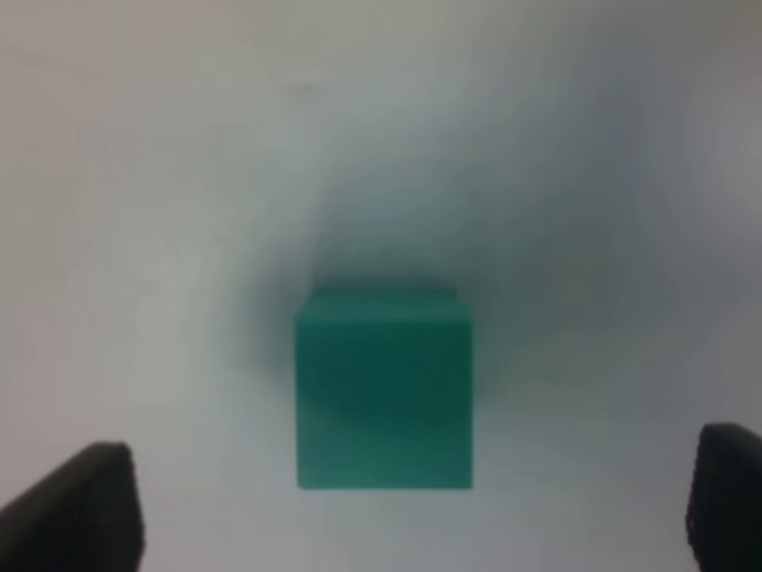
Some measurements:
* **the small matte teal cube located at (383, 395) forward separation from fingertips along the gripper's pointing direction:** 1.2 in.
